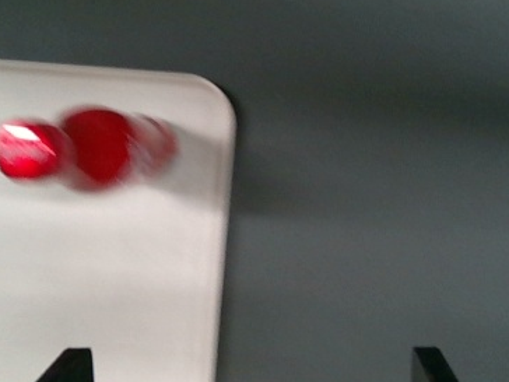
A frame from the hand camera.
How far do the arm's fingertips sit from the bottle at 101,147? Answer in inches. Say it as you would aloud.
seven inches

